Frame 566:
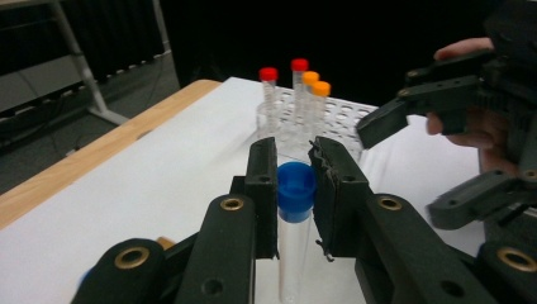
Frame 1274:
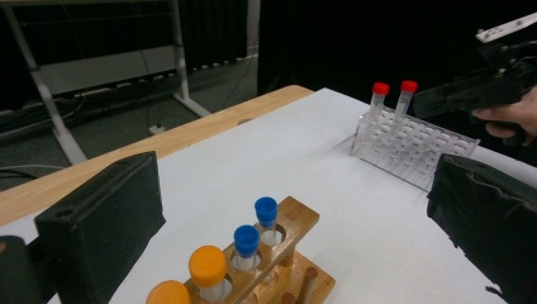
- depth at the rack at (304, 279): 215 mm
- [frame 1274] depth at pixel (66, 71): 1400 mm
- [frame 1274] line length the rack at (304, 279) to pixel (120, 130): 1650 mm
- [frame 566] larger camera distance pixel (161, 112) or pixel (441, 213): Pixel (161, 112)
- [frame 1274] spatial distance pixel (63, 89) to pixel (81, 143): 297 mm
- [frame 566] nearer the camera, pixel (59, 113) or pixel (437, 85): Pixel (437, 85)
